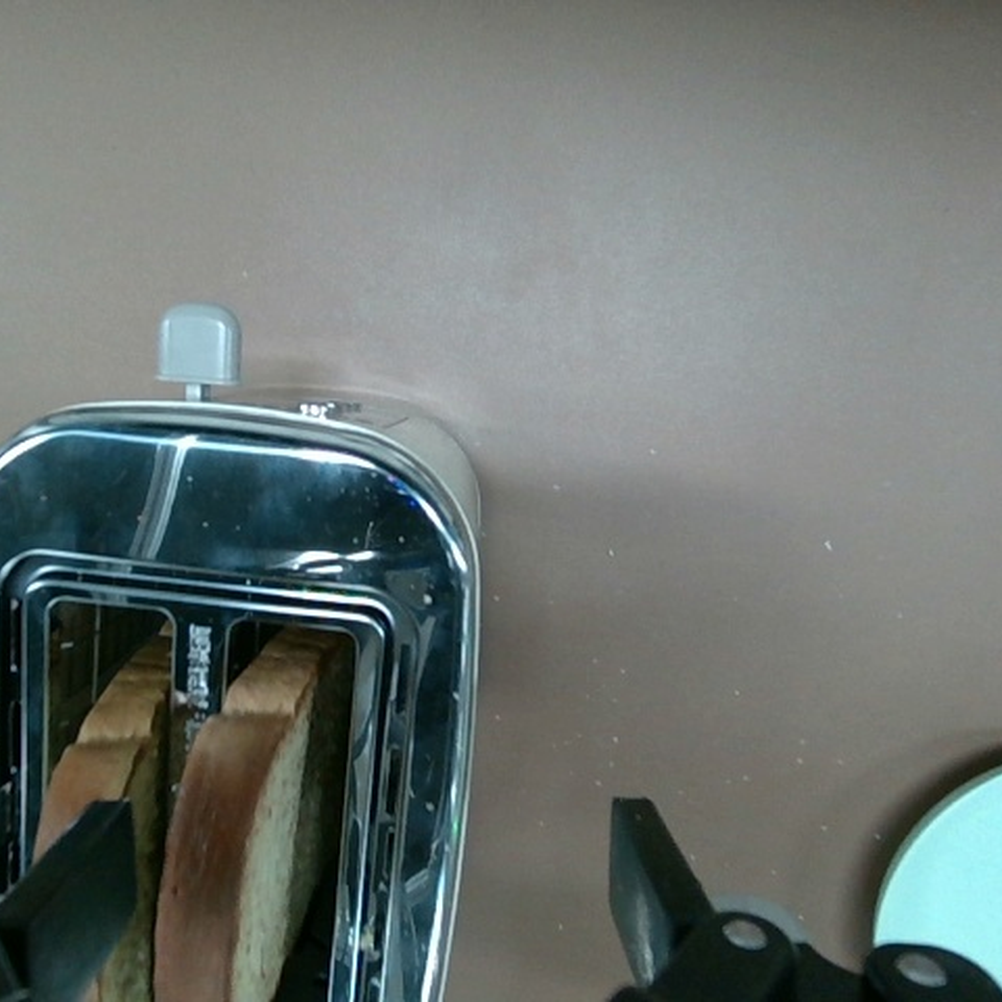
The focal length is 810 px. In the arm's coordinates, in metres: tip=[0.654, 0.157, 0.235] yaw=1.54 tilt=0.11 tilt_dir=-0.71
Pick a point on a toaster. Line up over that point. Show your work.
Toaster: pixel (203, 522)
Spot straight below the gripper: (405, 693)
Offset right in the picture ≈ -0.054 m
Offset up in the picture ≈ 0.049 m
Picture right, in the arm's axes = (cos(yaw), sin(yaw)) = (cos(1.54), sin(1.54)) = (0.031, 1.000)
Picture up, in the arm's axes = (-sin(yaw), cos(yaw)) = (-1.000, 0.031)
Move = offset right × picture right + offset up × picture up = -0.054 × (0.031, 1.000) + 0.049 × (-1.000, 0.031) = (-0.051, -0.052) m
New position = tip + move = (0.654, 0.157) + (-0.051, -0.052) = (0.603, 0.105) m
Distance to move = √((-0.051)² + (-0.052)²) = 0.073 m
Lined up to begin with (within 0.02 m)? 0.073 ≥ 0.02, so no
